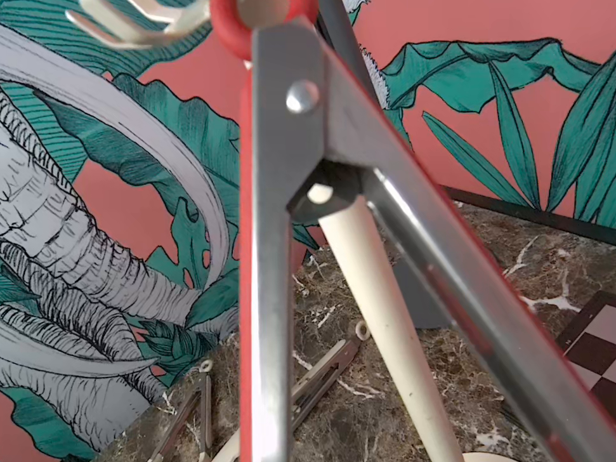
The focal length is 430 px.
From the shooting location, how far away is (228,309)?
0.726 metres

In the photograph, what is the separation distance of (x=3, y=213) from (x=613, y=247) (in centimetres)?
71.1

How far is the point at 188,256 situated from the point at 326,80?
2.007ft

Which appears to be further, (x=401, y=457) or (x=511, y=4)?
(x=511, y=4)

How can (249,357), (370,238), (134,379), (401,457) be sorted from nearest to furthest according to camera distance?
(249,357) → (370,238) → (401,457) → (134,379)

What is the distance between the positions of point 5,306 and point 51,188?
168 mm

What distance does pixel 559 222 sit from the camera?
1.847 feet

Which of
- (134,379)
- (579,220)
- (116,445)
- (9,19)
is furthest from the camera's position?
(134,379)

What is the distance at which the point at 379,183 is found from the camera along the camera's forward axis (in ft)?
0.276

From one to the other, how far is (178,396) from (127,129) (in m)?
0.372

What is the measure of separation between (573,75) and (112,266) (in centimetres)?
59.1

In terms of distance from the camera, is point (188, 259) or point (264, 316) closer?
point (264, 316)

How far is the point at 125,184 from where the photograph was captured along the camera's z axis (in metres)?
0.587

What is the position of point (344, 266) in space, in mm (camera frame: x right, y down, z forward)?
(14, 15, 181)

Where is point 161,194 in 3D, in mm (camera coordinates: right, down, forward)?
(-217, -47, 618)

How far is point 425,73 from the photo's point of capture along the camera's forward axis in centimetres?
63.0

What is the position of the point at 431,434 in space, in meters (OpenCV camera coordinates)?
(0.070, 0.109, 0.240)

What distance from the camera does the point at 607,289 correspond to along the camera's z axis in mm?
462

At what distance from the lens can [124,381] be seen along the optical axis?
2.160 feet

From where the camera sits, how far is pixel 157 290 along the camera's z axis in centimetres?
64.8

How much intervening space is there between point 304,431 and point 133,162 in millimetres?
404

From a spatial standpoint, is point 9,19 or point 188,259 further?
point 188,259

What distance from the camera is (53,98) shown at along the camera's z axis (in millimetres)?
520
